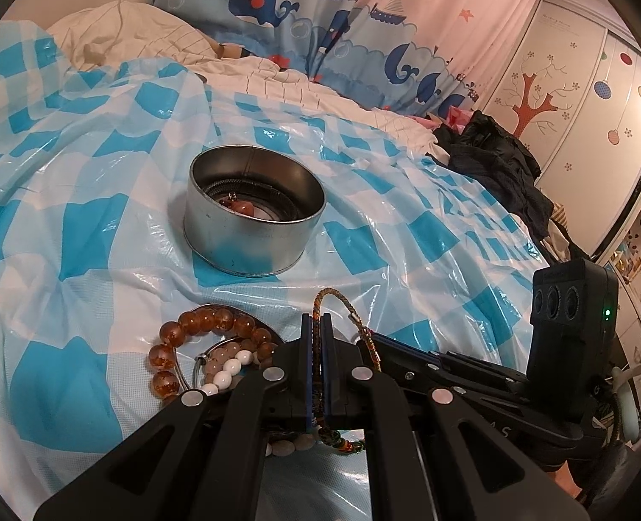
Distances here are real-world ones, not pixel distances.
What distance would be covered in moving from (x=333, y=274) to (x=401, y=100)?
1.22m

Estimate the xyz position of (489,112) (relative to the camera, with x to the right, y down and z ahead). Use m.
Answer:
(1.202, -1.023, 1.336)

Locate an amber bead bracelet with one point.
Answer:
(205, 321)

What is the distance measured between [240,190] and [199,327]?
0.444ft

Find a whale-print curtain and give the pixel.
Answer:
(313, 18)

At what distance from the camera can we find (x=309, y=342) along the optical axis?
0.10m

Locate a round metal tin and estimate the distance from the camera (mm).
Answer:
(228, 234), 144 mm

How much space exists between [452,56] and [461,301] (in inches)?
55.93

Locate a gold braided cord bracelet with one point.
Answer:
(335,296)

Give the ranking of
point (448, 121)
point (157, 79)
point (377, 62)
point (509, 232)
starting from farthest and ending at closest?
point (448, 121), point (377, 62), point (509, 232), point (157, 79)

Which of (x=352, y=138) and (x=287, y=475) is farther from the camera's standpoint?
(x=352, y=138)

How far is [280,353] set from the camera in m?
0.09

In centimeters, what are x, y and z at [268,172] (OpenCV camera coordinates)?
(-4.4, -7.6, 21.4)

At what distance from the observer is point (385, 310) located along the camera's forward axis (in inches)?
7.37

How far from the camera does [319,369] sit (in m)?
0.09

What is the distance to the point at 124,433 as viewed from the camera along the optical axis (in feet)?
0.19

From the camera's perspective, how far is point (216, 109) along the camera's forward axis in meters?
0.36

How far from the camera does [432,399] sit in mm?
65

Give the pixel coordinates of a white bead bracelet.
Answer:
(224, 371)

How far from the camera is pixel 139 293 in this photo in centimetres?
11.6

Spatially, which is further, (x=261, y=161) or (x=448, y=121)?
(x=448, y=121)

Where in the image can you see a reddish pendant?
(242, 207)

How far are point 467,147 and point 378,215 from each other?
831 mm
